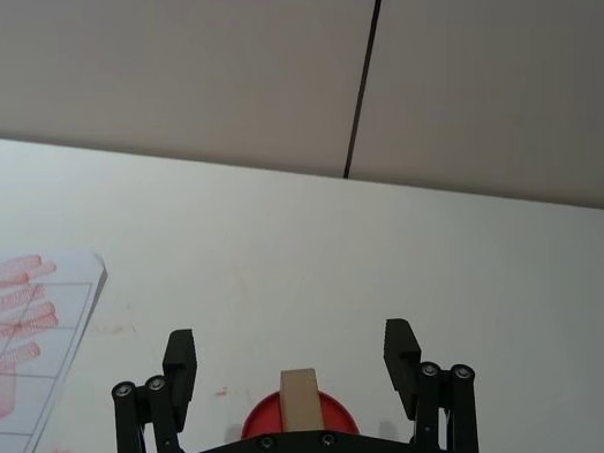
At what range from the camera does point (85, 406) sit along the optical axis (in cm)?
25.9

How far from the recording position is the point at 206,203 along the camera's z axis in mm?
384

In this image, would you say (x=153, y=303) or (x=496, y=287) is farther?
(x=496, y=287)

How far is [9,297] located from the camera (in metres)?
0.30

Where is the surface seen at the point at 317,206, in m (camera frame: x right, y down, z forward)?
(0.013, -0.017, 0.396)

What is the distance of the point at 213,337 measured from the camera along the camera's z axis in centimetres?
30.1

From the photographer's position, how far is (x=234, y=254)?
351mm

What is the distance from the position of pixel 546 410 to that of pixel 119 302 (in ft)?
0.94

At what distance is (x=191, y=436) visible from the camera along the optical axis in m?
0.25

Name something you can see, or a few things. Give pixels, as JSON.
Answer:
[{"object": "stamp", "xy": [301, 398]}]

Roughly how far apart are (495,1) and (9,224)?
0.41 meters

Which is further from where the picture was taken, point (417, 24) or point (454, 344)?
point (417, 24)

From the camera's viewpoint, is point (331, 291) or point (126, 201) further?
point (126, 201)

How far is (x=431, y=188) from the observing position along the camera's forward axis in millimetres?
448

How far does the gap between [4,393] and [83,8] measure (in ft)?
0.98

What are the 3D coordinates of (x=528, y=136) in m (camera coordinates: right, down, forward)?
(0.201, -0.080, 0.408)

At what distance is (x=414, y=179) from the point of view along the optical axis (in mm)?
443
